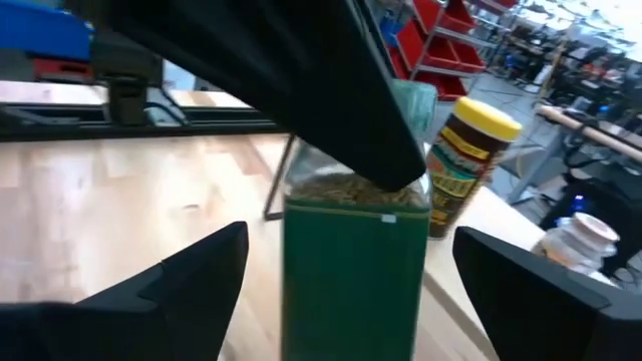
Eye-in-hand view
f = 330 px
- distance, fingertips to the green-lidded jar at [355, 226]: 1.7cm
- lateral gap from the gripper to the small jar at [576, 244]: Right 18.4cm
- the small jar at [576, 244] vert. offset from the tool axis, wrist cam: Down 7.5cm
- end effector approach offset of the small jar at [576, 244]: 11.9cm
